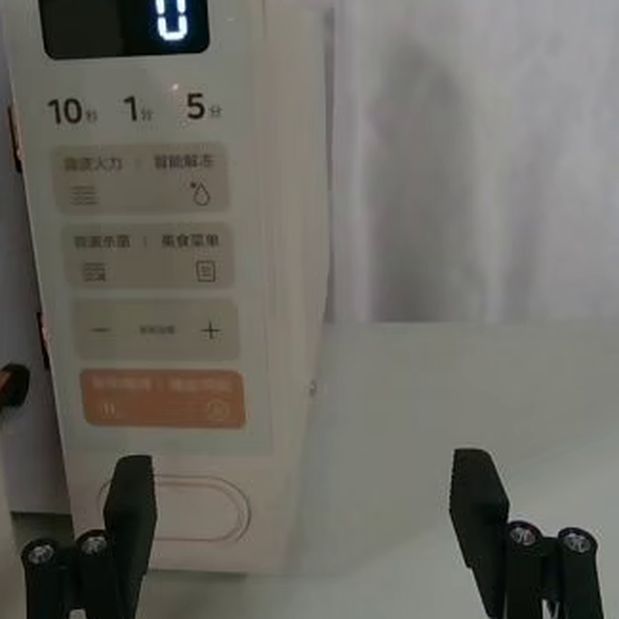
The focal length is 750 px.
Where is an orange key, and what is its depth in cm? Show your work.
Pixel: (162, 397)
Opposite edges: (82, 399), (242, 399)
Size in pixels = 242 - 82 = 160 px
True size: about 5.7 cm
Depth = focal length * true size / size in pixels = 750 * 5.7 / 160 = 26.7 cm
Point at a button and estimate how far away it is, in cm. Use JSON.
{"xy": [178, 507], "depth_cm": 27.4}
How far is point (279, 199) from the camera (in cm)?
25.3
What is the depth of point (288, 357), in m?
0.28
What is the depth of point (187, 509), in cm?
27.4
